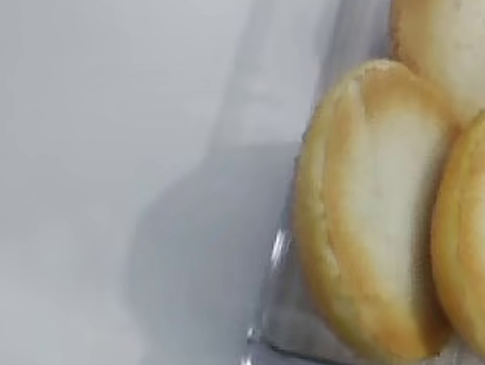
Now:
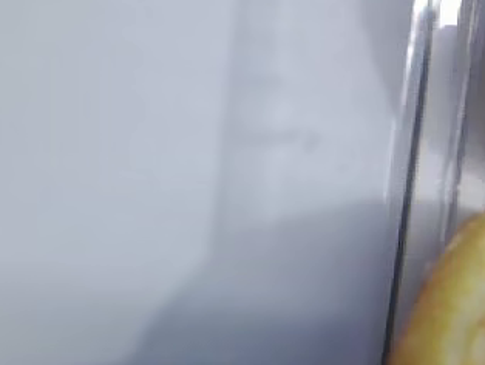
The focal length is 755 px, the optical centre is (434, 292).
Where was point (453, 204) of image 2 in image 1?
hidden
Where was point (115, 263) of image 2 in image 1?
[144, 149]
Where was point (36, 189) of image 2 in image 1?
[108, 101]
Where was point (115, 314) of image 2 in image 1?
[136, 178]
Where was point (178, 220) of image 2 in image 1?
[188, 131]
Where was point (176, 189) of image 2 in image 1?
[191, 114]
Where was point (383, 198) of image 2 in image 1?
hidden
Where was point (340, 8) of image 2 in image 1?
[304, 39]
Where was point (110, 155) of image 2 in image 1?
[156, 91]
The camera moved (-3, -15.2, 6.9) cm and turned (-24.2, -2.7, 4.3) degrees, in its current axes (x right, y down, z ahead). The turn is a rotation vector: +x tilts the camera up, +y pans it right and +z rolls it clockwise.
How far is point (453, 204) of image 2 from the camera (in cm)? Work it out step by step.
Same point in image 1: hidden, so can't triangulate
Depth by eye: about 18.3 cm
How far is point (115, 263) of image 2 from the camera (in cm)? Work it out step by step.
Same point in image 1: (144, 149)
Lens distortion: small
With the camera's turn undone = (144, 149) rotated by (24.2, 2.7, -4.3) degrees = (110, -200)
Parallax in y = -200 - 263 = -463 px
Pixels from centre = -200 - 292 = -492 px
Depth = (focal length * move down - pixels from centre * move ahead) / parallax = (755 * (-15.2) - (-492) * 6.9) / (-463) = (-11476 - (-3394.8)) / (-463) = -8081.2 / (-463) = 17.5 cm
